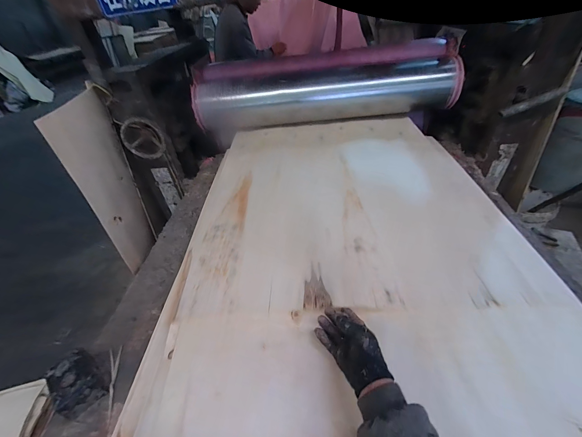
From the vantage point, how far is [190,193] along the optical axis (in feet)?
3.763

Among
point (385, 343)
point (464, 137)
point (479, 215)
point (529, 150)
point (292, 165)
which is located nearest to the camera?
point (385, 343)

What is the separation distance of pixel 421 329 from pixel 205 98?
47.26 inches

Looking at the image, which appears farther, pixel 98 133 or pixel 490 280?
pixel 98 133

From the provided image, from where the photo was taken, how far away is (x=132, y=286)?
30.39 inches

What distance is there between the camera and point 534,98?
1012mm

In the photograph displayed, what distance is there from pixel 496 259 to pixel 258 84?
1120 mm

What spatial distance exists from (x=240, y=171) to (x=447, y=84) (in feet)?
3.178

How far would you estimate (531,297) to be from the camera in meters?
0.563

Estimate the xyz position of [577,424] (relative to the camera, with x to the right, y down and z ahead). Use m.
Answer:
(0.438, 0.315, 0.408)

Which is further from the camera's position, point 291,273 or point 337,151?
point 337,151

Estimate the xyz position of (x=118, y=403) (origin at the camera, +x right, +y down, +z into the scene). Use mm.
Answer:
(-358, 385, 555)

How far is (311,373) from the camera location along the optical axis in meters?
0.466

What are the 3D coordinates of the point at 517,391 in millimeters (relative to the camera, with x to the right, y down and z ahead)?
(372, 284, 438)

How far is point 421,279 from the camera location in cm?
60.6

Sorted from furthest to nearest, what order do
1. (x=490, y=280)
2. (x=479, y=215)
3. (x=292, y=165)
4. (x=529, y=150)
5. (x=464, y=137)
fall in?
1. (x=464, y=137)
2. (x=529, y=150)
3. (x=292, y=165)
4. (x=479, y=215)
5. (x=490, y=280)

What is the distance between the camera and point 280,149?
112.7 centimetres

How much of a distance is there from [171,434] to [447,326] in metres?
0.522

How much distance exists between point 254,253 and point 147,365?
0.325m

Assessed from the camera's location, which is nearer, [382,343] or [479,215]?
[382,343]

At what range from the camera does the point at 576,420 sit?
0.412m

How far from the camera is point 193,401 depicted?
1.500ft

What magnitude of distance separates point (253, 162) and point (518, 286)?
897 millimetres
